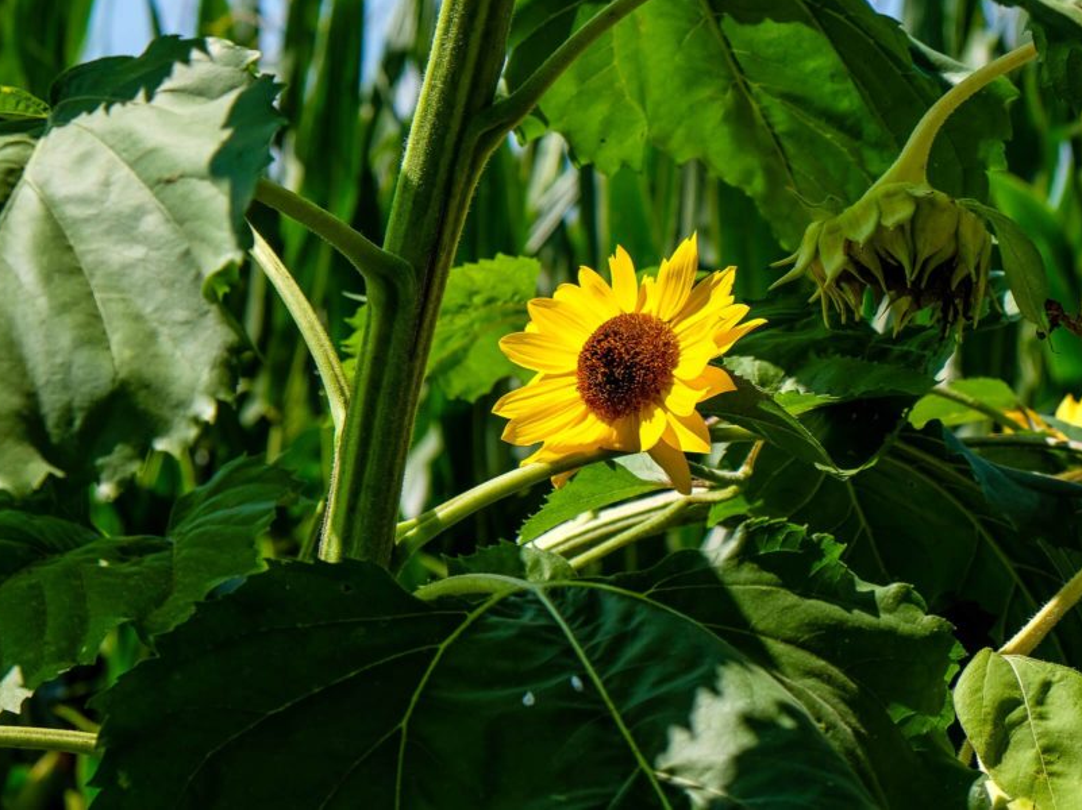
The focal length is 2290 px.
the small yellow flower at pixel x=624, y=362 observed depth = 77.8 cm
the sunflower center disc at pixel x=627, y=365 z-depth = 77.7 cm
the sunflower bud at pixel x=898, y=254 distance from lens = 73.3 cm
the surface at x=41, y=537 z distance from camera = 75.9 cm
